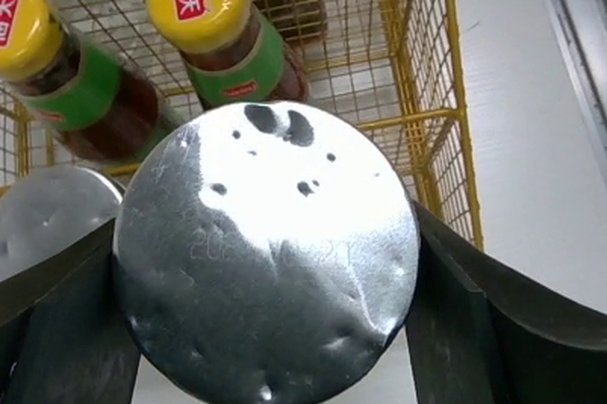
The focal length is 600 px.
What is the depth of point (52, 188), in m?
0.217
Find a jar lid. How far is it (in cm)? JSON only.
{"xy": [8, 29], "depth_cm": 19.2}
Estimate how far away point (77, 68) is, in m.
0.220
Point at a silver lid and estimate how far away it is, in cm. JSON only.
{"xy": [267, 239], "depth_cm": 10.7}
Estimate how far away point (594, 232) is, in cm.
38.0
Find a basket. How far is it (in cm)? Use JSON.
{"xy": [404, 77], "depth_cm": 39.3}
